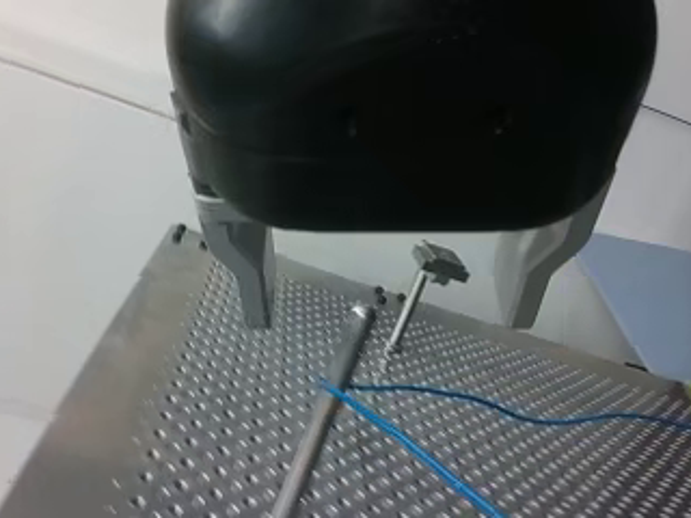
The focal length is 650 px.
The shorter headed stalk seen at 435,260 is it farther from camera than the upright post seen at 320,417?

yes

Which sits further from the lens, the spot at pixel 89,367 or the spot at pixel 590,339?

the spot at pixel 590,339

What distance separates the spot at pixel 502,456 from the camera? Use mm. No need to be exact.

~528 mm

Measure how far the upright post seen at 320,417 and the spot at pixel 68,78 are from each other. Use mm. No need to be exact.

~1029 mm

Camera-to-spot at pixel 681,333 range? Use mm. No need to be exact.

~1066 mm

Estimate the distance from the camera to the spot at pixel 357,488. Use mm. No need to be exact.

~423 mm

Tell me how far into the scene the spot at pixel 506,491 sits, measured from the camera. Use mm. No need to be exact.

~483 mm

